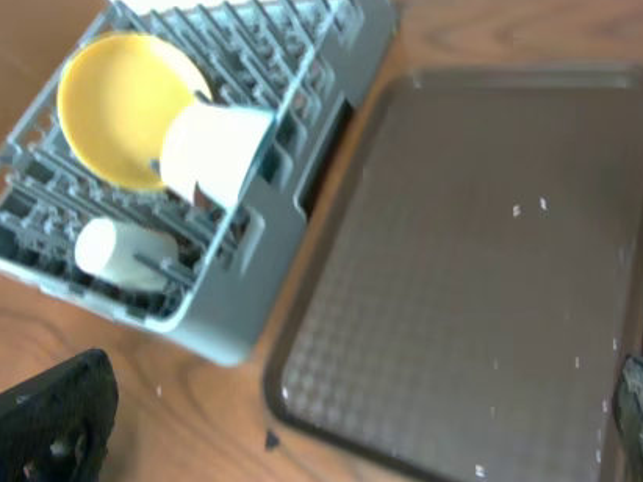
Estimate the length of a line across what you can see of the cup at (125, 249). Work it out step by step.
Actual size ≈ 6.5 cm
Endpoints: (116, 283), (134, 223)
Size in the image = √((134 - 116)² + (283 - 223)²) = 63 px
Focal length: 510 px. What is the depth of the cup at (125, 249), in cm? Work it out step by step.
Depth = focal length · actual size / size in the image = 510 · 6.5 / 63 = 52.6 cm
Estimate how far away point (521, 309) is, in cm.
41.4
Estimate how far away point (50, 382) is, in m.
0.080
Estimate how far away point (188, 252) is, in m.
0.583
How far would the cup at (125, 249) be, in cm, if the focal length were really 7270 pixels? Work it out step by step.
Depth = focal length · actual size / size in the image = 7270 · 6.5 / 63 = 750.1 cm
